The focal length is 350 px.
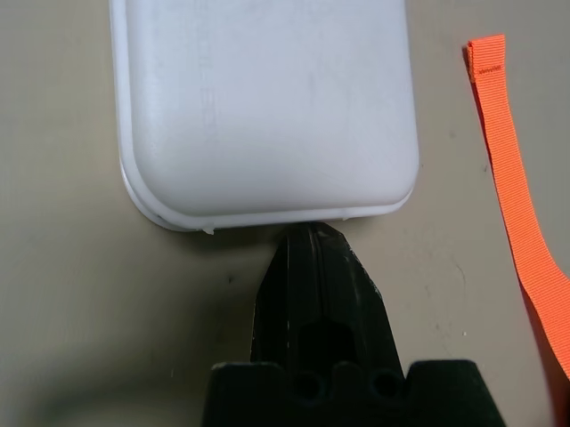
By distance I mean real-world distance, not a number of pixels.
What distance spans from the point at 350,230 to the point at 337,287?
0.06 meters

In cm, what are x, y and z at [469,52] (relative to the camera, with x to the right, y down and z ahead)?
(9.5, -8.0, 17.4)

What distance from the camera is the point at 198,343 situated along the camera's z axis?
4.40 inches

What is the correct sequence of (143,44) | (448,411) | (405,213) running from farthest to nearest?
1. (405,213)
2. (143,44)
3. (448,411)

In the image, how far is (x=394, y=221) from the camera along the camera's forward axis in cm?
14.7

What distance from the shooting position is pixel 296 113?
9.3 centimetres

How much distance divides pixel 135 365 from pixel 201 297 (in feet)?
0.09

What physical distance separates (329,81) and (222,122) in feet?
0.11

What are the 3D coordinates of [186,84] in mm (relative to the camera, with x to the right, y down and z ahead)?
(-23, -32, 86)

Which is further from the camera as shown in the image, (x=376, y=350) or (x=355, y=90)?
(x=355, y=90)

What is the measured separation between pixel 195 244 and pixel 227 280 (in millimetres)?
17

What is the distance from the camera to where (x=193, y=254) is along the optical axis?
0.11 meters

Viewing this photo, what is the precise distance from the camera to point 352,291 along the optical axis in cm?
8.5

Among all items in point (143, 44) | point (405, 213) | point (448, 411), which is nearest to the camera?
point (448, 411)

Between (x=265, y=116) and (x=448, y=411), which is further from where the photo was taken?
(x=265, y=116)

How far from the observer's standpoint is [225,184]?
89mm

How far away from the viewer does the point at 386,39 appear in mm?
108

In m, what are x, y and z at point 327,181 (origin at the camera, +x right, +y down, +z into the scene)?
(0.013, -0.009, 0.097)

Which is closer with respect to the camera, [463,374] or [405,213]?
[463,374]

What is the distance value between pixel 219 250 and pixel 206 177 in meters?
0.04

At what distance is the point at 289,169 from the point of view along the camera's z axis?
3.68 inches

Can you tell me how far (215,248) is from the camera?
116 mm
